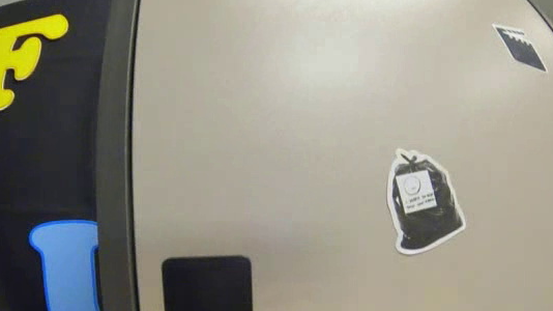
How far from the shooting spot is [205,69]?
0.179 m

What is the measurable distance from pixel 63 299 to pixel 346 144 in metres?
0.559

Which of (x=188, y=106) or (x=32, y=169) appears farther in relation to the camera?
(x=32, y=169)

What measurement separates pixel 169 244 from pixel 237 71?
111 mm

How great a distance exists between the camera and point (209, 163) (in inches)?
6.39

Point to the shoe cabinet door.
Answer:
(354, 115)

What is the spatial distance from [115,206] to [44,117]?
0.620 m

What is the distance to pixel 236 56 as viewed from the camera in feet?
0.607

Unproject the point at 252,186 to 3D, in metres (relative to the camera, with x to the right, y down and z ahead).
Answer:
(-0.012, 0.017, 0.164)

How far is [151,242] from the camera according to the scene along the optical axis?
0.145 meters

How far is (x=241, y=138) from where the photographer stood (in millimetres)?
170

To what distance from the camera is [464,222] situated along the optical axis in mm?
177

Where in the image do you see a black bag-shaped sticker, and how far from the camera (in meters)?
(425,201), 0.175 meters

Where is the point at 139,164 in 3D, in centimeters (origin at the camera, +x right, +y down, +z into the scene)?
(-6.6, 0.3, 15.6)

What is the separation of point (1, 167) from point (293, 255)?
0.684m

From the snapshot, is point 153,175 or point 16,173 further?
point 16,173

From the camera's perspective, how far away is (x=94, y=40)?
690mm

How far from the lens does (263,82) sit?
0.183 meters
